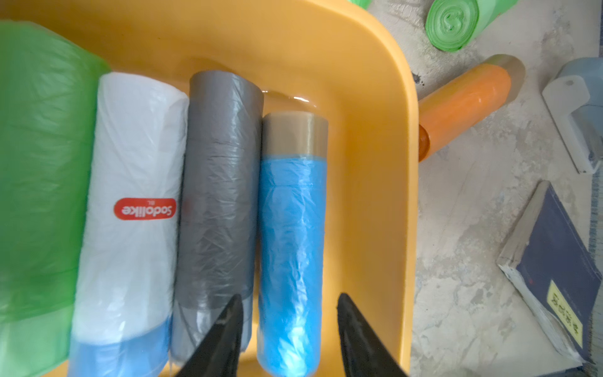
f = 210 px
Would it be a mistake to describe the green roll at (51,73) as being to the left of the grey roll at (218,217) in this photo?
no
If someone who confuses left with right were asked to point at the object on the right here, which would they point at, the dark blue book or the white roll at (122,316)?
the white roll
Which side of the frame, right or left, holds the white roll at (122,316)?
left
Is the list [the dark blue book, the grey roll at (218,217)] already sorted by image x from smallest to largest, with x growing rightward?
no
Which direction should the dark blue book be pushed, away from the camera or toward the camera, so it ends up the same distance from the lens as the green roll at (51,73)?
toward the camera
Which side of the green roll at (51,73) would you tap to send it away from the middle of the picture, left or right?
right
